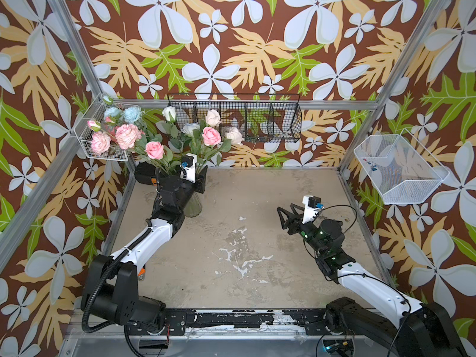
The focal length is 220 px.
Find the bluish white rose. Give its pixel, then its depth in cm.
(188, 128), 81.4 cm
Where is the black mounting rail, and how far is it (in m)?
(170, 321), 0.754 m
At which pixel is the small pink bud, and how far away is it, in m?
(94, 125), 0.583 m
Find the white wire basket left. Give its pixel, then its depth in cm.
(107, 131), 63.2 cm
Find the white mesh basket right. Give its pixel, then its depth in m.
(401, 172), 0.834 m
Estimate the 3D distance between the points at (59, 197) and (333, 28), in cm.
108.3
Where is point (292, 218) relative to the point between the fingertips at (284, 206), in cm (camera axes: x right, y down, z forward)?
0.1, 3.4, -9.3
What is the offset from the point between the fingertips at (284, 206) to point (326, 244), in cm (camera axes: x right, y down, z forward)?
7.9, 9.8, -16.7
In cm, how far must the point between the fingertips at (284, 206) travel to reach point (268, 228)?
22.2
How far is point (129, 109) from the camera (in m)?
0.737
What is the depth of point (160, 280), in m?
0.856
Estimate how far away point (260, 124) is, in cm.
104.1
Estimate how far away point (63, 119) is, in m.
0.731
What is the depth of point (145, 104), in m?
0.942
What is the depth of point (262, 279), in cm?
85.7
